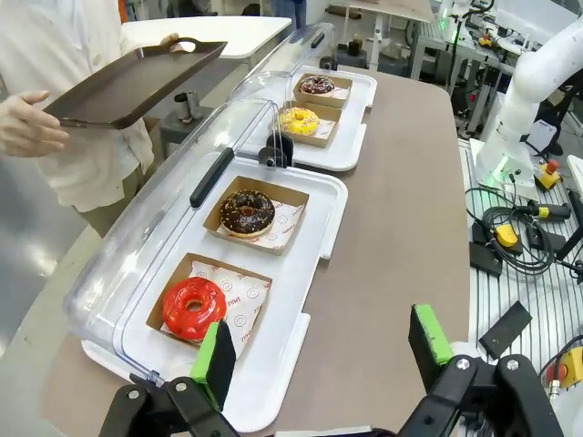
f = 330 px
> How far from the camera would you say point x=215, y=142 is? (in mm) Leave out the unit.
421
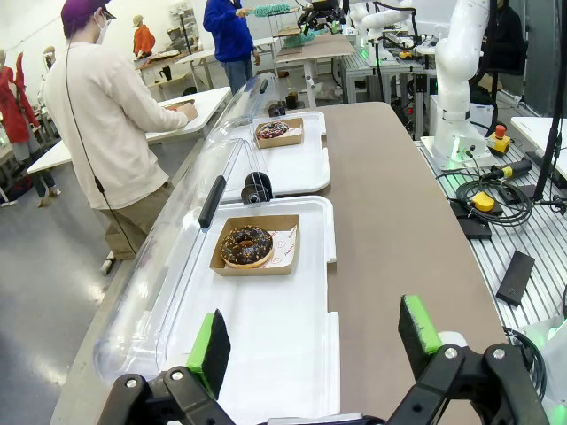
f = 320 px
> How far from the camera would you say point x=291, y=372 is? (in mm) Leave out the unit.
388
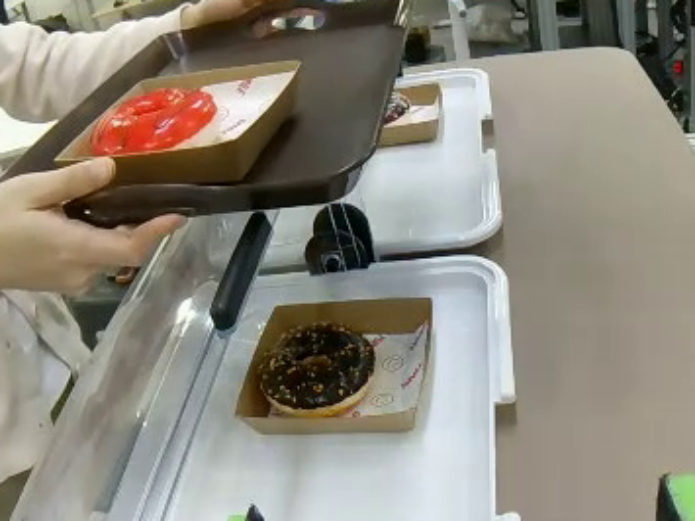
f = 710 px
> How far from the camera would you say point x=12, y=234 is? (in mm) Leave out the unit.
380
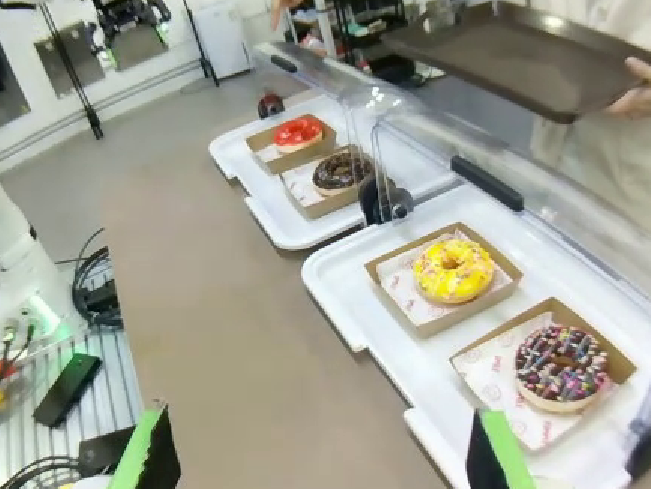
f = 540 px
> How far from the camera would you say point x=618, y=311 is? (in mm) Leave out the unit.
541
